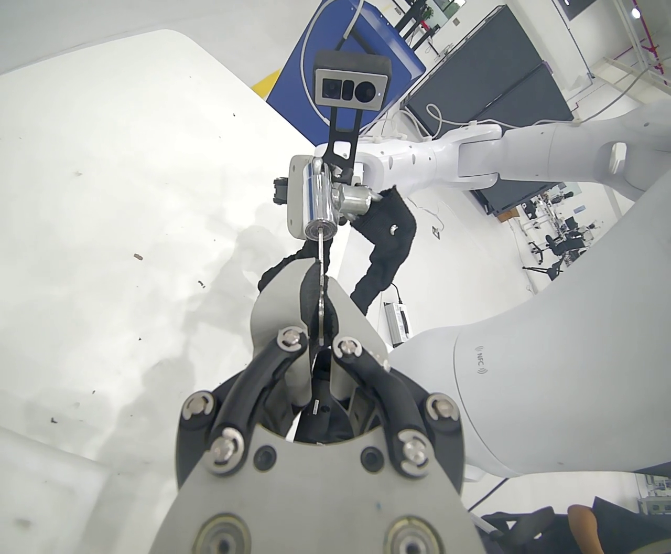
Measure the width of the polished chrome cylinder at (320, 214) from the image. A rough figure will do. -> 16 millimeters
